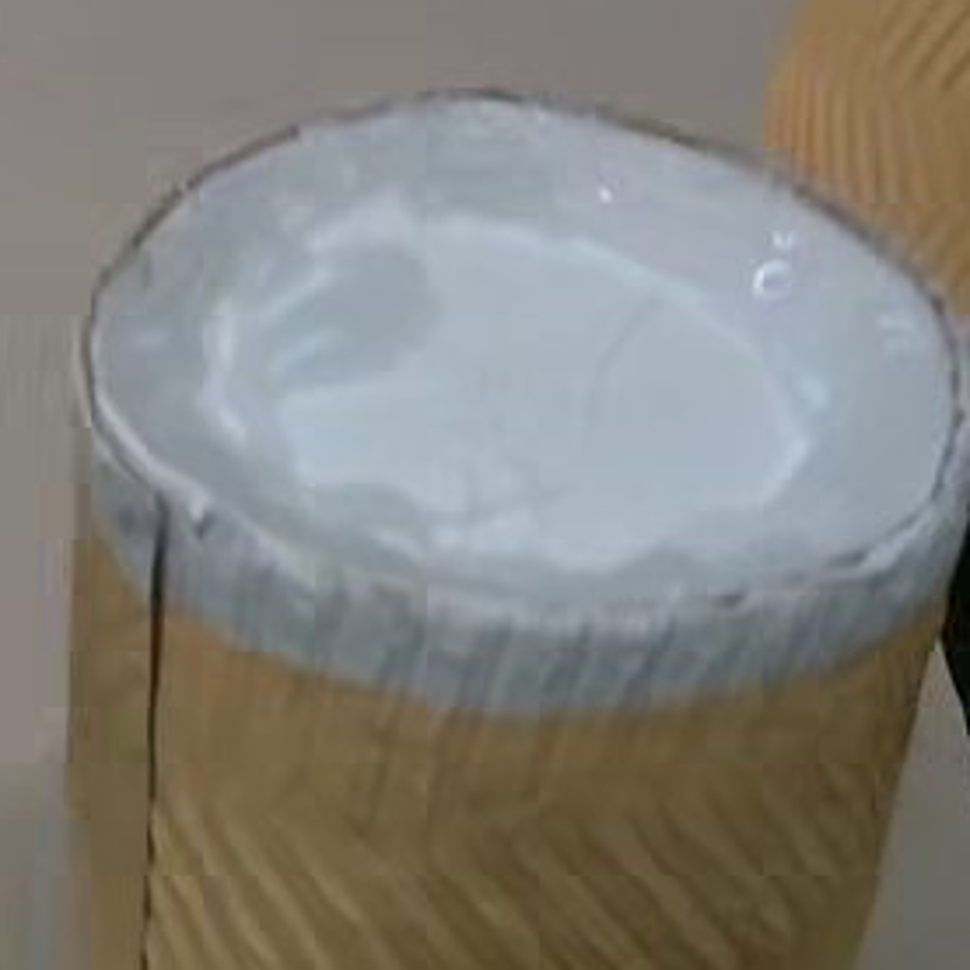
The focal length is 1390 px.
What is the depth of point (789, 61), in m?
0.20
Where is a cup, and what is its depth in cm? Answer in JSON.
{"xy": [530, 449], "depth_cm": 7.7}
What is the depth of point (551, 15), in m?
0.32
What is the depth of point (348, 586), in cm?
6.8
